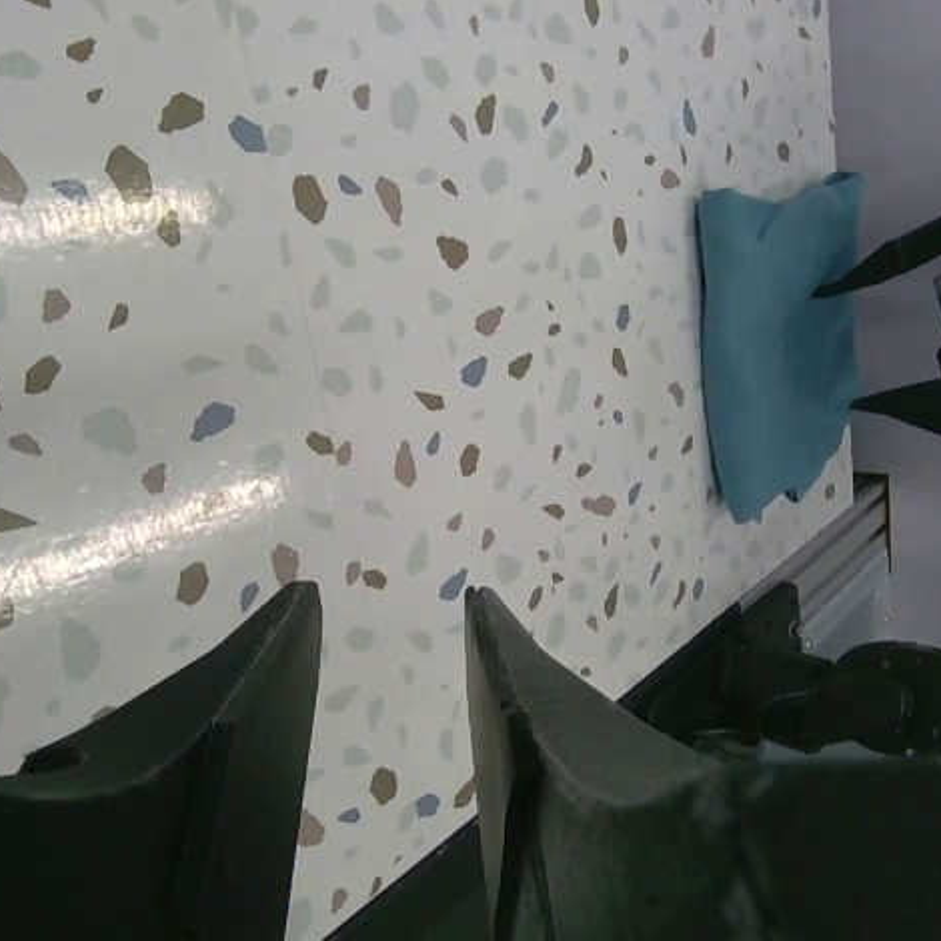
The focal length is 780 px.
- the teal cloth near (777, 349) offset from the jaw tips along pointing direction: 0.313 metres
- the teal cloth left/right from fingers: right 0.235 metres
